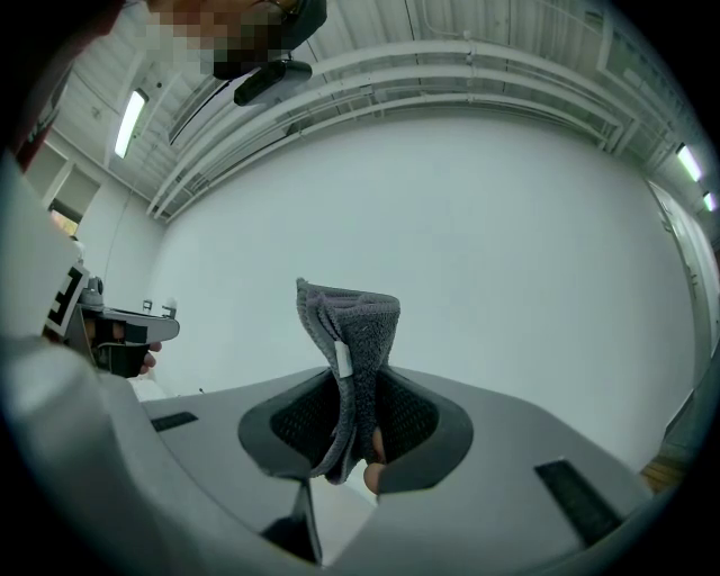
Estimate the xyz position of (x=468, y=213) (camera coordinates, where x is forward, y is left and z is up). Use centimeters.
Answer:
(57.1, -42.0, 27.6)

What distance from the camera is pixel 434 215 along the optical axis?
60.6cm

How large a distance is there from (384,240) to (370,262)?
0.342ft

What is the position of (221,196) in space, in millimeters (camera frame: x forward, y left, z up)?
(1292, 1393, 870)

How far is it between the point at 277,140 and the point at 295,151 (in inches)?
12.05

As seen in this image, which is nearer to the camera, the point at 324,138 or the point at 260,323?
the point at 260,323

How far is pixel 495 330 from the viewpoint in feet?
1.399

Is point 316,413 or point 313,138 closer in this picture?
point 316,413

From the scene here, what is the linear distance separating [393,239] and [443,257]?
0.195 m

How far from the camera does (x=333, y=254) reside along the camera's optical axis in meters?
0.666

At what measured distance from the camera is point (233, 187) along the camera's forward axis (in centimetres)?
125.8

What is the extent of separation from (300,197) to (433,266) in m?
0.785

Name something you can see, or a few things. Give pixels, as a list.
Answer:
- cloth (351, 320)

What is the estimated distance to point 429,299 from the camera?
0.514 meters

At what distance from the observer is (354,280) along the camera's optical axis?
60.4 centimetres

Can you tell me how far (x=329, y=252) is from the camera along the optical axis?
0.677 meters

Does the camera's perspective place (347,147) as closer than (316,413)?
No

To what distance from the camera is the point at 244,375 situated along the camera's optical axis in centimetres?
59.4
